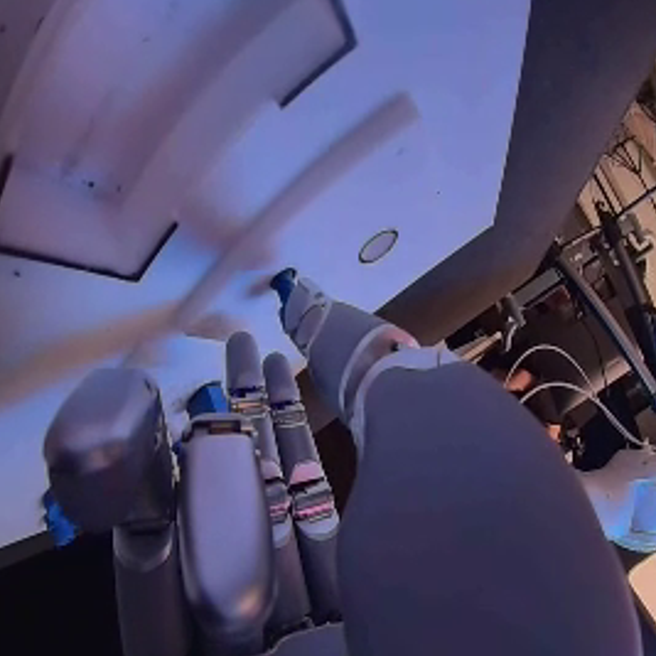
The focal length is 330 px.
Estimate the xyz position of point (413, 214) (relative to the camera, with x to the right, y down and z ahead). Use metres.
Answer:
(0.041, -0.046, 0.163)

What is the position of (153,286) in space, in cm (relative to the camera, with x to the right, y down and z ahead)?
(-6.1, -1.4, 11.1)

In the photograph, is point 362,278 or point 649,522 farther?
point 649,522

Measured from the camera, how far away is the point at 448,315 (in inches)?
16.24

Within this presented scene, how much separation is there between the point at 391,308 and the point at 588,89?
0.615ft

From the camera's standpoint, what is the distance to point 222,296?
0.432 feet

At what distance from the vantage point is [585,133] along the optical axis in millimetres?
179

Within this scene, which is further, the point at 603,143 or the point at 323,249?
the point at 603,143

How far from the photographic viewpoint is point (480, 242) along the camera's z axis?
10.02 inches

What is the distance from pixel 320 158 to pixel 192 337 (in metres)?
0.085

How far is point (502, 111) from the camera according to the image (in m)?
0.128

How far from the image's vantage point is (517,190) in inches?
8.12

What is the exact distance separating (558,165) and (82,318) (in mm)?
285

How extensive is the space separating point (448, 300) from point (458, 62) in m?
0.278

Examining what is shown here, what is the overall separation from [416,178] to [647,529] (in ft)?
1.621

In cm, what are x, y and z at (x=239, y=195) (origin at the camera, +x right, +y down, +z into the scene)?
(-2.8, -3.4, 10.3)

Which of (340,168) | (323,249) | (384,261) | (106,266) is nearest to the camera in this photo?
(106,266)

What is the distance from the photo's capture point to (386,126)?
0.105 metres

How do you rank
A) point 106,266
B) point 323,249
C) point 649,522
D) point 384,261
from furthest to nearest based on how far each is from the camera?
1. point 649,522
2. point 384,261
3. point 323,249
4. point 106,266

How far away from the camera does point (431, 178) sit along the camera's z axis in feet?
0.474

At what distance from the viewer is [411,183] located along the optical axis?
0.138 meters

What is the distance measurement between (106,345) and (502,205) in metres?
0.238

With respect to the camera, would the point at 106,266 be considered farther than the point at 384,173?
No
